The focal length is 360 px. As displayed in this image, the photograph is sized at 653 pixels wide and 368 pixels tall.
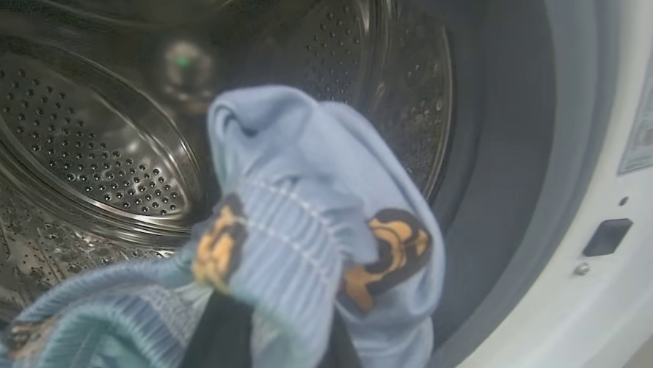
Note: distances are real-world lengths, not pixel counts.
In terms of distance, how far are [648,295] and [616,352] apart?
6.4cm

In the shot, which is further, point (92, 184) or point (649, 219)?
point (92, 184)

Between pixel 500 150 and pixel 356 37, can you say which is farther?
pixel 356 37

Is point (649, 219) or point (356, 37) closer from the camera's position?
point (649, 219)

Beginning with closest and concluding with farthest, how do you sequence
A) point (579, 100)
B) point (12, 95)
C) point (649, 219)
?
point (579, 100)
point (649, 219)
point (12, 95)

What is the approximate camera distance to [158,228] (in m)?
0.473

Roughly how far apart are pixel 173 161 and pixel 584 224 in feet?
1.378

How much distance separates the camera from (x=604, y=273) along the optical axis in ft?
0.727

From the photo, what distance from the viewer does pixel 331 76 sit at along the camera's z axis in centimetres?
47.6

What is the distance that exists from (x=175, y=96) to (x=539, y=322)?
1.322 ft

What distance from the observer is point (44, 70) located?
0.344 metres

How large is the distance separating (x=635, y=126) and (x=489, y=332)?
12.5cm

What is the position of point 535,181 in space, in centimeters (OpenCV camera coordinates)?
(8.6, -0.1, 16.0)

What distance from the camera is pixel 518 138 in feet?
0.527

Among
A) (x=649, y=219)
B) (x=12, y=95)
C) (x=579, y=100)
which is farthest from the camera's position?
(x=12, y=95)

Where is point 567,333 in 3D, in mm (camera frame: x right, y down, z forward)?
(149, 93, 242)

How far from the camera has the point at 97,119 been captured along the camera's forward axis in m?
0.391

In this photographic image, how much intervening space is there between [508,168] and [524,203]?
17mm

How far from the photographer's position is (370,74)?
1.593 feet

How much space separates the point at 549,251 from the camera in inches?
7.31

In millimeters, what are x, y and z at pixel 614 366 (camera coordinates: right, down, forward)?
(205, 130, 277)

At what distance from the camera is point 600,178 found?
172 mm

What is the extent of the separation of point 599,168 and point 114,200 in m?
0.478
